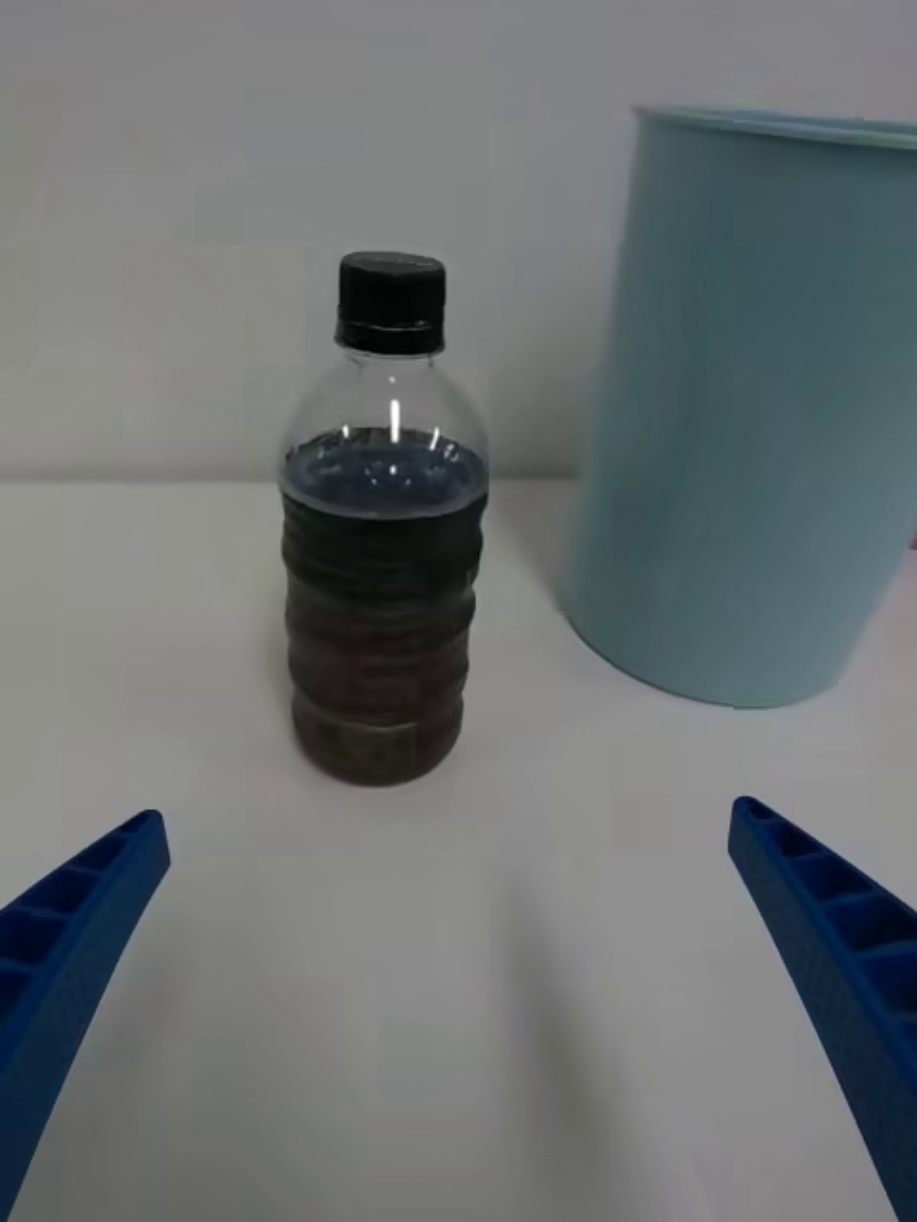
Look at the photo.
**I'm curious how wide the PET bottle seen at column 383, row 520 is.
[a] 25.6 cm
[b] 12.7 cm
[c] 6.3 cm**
[c]

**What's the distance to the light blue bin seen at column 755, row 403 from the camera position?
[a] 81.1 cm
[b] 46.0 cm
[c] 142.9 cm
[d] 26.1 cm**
[d]

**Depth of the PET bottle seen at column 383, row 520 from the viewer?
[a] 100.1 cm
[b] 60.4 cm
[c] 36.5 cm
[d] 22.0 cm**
[d]

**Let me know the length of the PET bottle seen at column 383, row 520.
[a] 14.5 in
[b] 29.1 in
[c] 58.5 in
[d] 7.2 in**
[d]

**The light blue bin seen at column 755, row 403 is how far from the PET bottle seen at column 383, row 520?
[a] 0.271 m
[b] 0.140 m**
[b]

